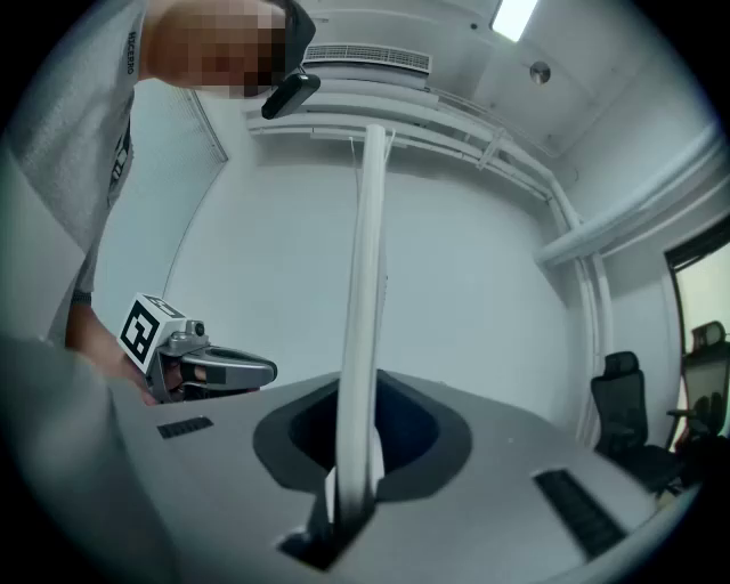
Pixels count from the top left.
Q: Report the depth value at the spot at (440, 238). I need it in mm. Leave out the unit.
A: 1047
Q: Figure out whether the spot at (488, 303) or the spot at (504, 218) is nearer the camera.
A: spot at (488, 303)
Q: Please tell me the depth of the spot at (438, 175) as seen from the camera. I need it in mm. Leave out the unit.
A: 1164
Q: Not the pixel distance, the real one: how far is the spot at (475, 183) from the spot at (488, 303) (mm)? Leave out the unit.
A: 1028
